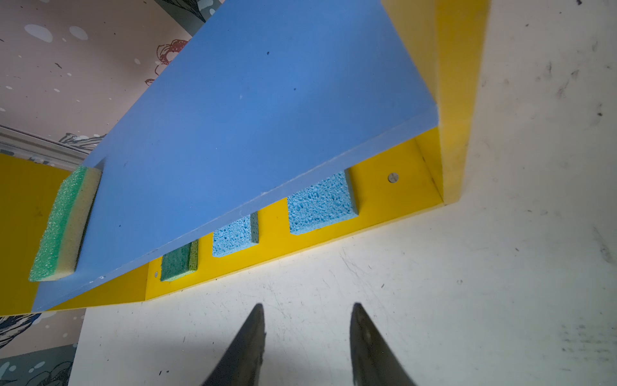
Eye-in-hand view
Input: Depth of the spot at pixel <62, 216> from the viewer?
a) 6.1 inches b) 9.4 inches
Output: b
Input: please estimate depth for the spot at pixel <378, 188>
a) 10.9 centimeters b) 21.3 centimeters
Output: b
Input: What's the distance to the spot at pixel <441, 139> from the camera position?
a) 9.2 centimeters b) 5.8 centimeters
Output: a
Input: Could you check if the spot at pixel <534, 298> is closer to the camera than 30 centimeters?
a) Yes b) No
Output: a
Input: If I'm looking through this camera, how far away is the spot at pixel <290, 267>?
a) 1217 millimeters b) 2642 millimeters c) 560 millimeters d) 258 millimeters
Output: d
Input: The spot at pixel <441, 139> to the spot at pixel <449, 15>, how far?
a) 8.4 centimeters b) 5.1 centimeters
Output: b
